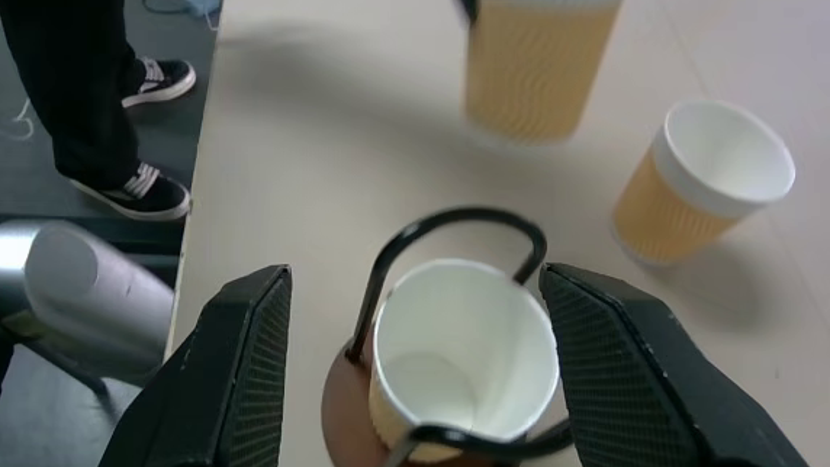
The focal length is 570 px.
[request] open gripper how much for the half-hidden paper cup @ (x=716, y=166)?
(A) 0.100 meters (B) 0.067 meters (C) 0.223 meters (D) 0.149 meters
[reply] B
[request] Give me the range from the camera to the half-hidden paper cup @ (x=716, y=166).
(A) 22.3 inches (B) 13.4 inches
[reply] B
